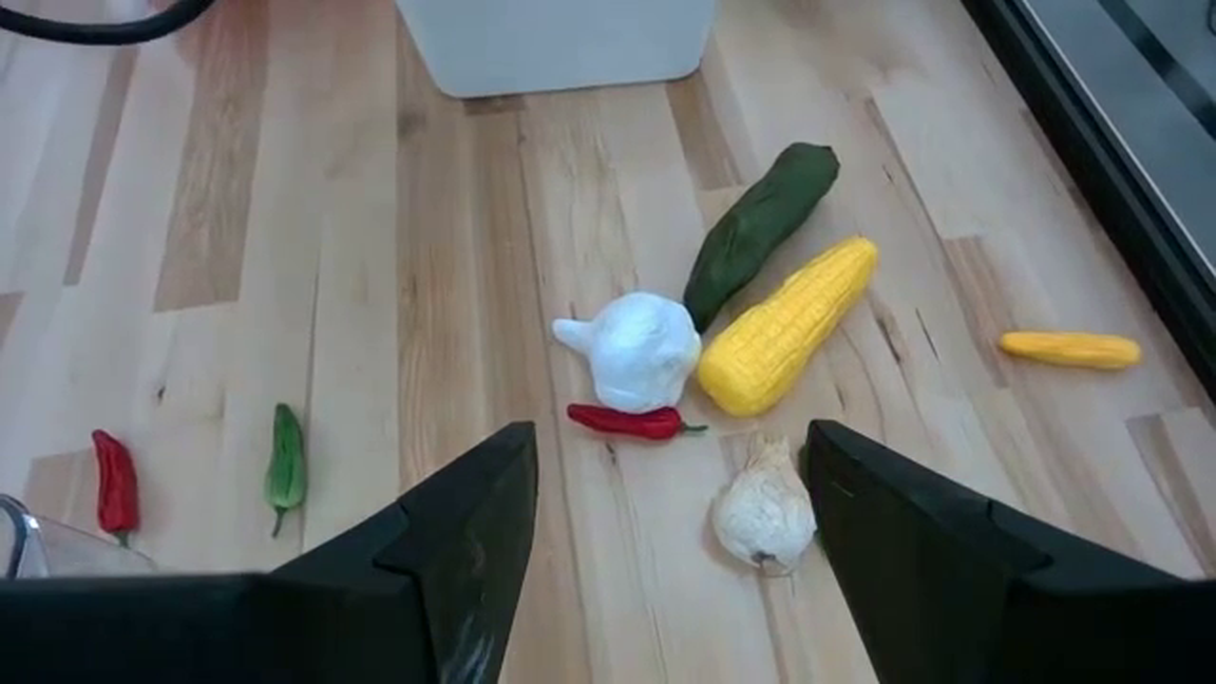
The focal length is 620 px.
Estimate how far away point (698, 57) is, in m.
0.391
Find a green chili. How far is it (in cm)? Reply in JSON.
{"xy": [287, 462], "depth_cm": 28.5}
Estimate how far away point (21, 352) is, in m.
0.322
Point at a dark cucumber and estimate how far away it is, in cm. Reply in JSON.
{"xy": [760, 228], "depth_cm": 31.8}
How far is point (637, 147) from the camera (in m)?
0.382
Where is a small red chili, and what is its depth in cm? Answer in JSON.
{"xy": [637, 422], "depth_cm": 28.9}
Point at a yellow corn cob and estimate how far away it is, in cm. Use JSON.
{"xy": [789, 329], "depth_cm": 28.7}
